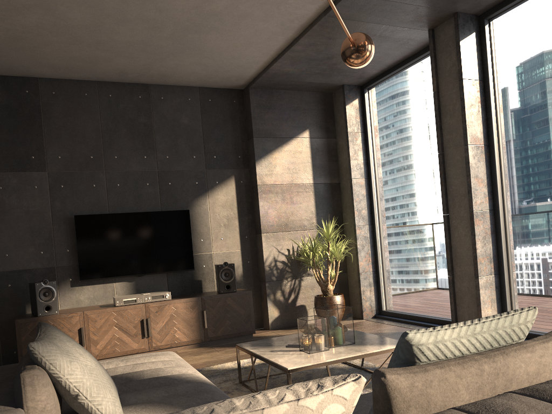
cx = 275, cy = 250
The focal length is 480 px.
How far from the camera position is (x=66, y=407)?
2286mm

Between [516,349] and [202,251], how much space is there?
4.65 metres

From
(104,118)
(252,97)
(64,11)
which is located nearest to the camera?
(64,11)

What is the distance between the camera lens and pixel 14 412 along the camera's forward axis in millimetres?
1554

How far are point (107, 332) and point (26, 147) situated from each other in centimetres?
214

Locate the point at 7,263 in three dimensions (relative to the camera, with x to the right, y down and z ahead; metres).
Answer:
(-2.79, 0.13, 4.94)

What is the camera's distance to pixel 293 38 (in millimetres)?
4679

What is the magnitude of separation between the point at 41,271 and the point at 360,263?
12.2 ft

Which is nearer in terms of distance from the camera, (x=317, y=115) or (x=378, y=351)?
(x=378, y=351)

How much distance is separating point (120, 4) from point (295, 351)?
3.02 m

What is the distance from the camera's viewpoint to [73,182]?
522 cm

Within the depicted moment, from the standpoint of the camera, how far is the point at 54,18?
12.8ft

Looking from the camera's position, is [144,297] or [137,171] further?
[137,171]

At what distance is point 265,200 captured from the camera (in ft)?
19.4

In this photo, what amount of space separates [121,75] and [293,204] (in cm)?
250

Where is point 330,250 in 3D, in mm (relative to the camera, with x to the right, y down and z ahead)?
(651, 3, 5666)

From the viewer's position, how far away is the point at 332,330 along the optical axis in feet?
10.6

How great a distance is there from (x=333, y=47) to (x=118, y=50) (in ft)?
6.99

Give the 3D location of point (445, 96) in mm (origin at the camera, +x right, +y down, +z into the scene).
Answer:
(1620, -1470, 4548)

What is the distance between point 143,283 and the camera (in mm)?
5493

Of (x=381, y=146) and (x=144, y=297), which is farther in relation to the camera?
(x=381, y=146)

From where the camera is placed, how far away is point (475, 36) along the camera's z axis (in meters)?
4.38

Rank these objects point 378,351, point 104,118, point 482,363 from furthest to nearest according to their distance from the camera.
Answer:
point 104,118 > point 378,351 > point 482,363
